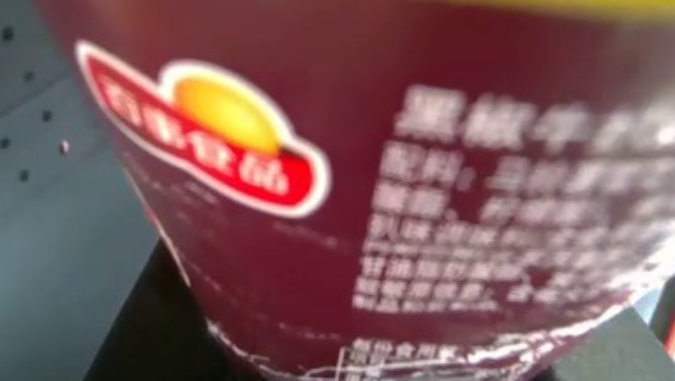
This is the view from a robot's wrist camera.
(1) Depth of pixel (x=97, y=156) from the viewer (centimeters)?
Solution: ~31.5cm
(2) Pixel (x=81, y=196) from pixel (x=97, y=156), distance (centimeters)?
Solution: ~2.5cm
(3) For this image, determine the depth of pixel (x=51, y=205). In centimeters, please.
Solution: ~30.6cm
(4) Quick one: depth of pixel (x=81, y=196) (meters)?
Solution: ~0.317m
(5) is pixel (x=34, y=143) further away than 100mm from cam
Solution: yes
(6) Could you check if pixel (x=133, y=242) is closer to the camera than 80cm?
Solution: yes
